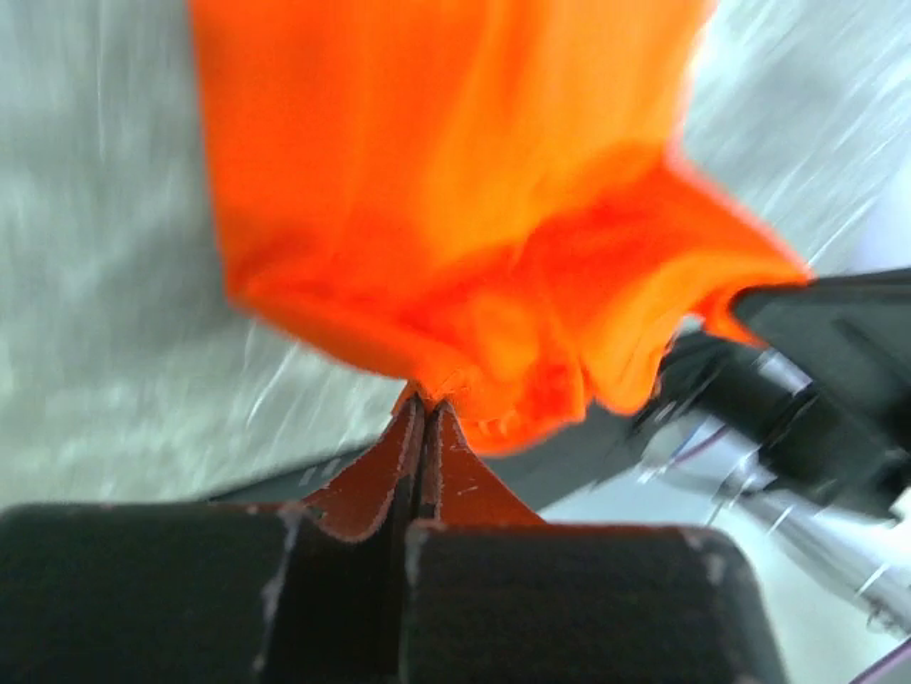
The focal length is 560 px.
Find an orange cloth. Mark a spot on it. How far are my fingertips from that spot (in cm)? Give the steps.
Where the fingertips would meet: pixel (431, 412), depth ≈ 14.9 cm
Orange cloth: pixel (457, 205), depth ≈ 19.2 cm
Ahead = object depth − fingertip depth = 19.2 − 14.9 = 4.3 cm
Right of the fingertips ≈ 0.7 cm
Down from the fingertips ≈ -6.6 cm
Straight-line distance = √(ahead² + right² + down²) = √(4.3² + 0.7² + (-6.6)²) = 7.9 cm
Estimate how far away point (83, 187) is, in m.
0.137
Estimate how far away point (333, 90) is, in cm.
15.6
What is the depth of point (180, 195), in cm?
15.1
